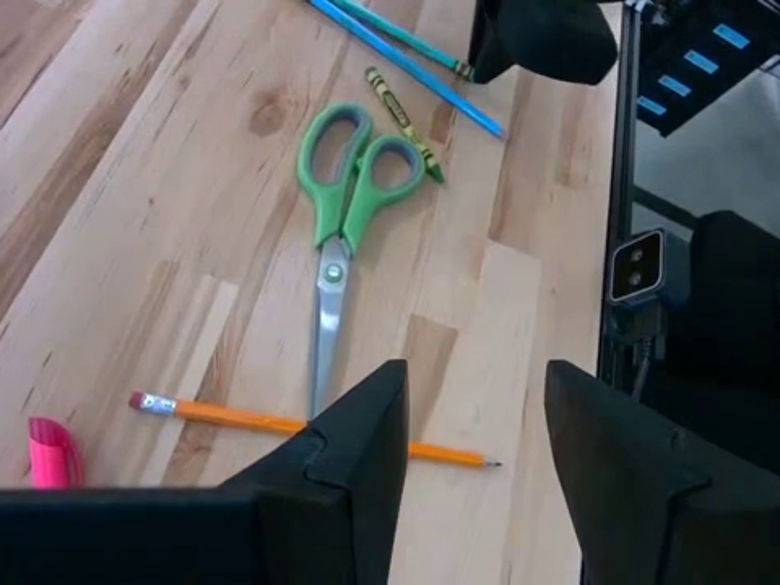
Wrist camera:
- Scanning the image right to left, which of the orange pencil @ (x=195, y=411) or the scissors @ (x=343, y=216) would the arm reach last?
= the orange pencil
- Is the orange pencil @ (x=195, y=411)'s pixel x-coordinate less than half the image width?
= yes
- Would the orange pencil @ (x=195, y=411) need a longer hook than the green crayon @ (x=376, y=80) to pull it in to the camera?
= no
